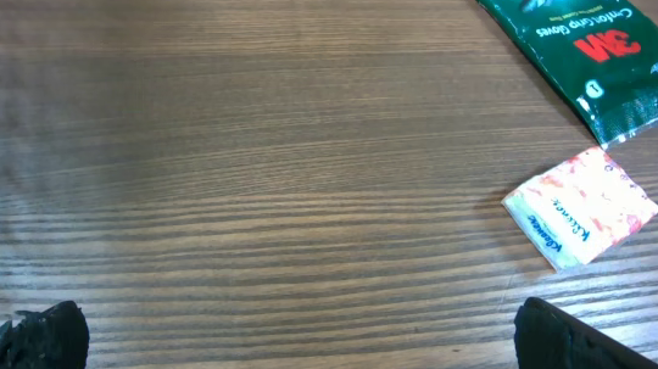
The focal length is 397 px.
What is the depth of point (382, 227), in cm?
24.1
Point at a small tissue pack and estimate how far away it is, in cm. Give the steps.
Position in the image: (580, 209)
Edges: (555, 167), (609, 247)
Size in the image = sqrt((609 - 555)^2 + (247 - 167)^2) = 97 px
Real size ≈ 5.4 cm
Depth = focal length * real size / size in the image = 397 * 5.4 / 97 = 22.1 cm
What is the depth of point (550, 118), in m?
0.302
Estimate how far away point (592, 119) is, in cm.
29.4
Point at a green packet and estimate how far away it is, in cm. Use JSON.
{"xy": [564, 35], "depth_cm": 33.5}
